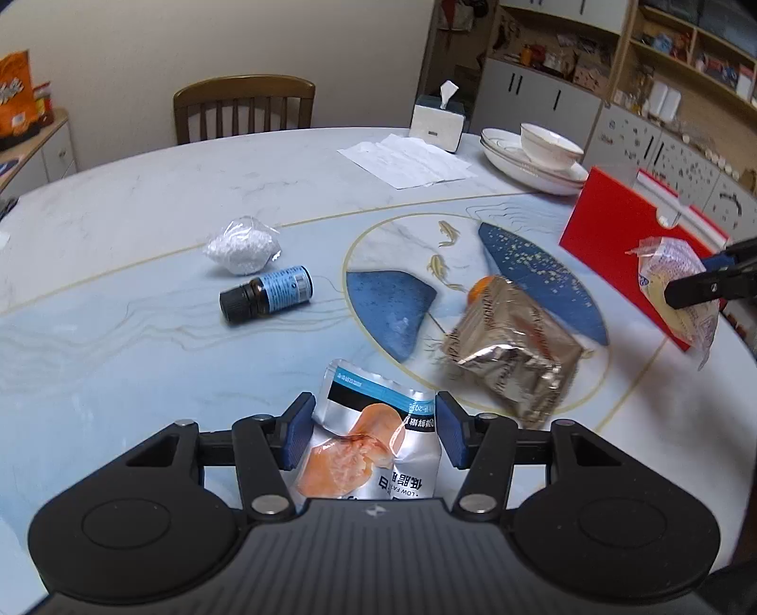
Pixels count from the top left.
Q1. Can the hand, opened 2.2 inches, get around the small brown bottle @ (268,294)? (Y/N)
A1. Y.

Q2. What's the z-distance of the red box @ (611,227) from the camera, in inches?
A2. It's roughly 12.6 inches from the lens.

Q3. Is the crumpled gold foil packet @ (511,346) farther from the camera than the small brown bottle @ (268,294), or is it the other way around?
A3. The small brown bottle, it's more distant.

